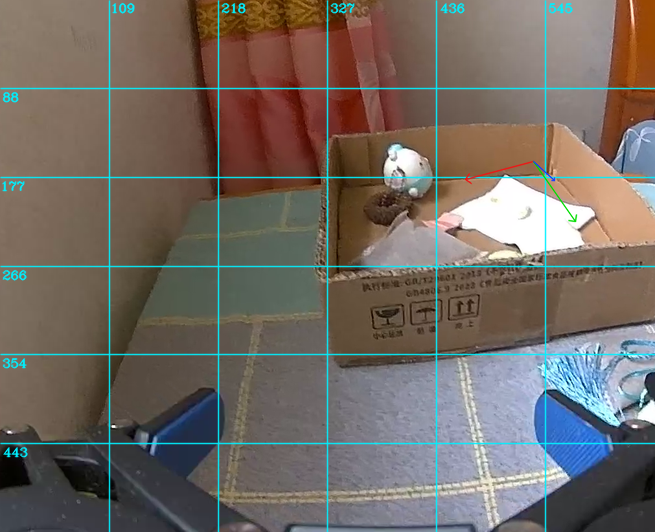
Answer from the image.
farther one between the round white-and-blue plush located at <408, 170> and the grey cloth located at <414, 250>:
the round white-and-blue plush
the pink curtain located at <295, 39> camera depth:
0.684 m
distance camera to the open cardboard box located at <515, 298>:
0.291 m
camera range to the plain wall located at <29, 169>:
0.282 m
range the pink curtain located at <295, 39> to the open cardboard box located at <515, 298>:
0.566 m
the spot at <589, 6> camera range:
0.970 m
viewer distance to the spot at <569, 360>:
0.298 m
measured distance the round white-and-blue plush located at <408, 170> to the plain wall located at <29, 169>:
0.327 m
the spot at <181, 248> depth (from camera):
0.475 m
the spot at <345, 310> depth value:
0.294 m
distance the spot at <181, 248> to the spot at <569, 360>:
0.370 m
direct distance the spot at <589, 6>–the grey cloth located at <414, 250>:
1.073 m
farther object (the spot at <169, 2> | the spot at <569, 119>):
the spot at <569, 119>
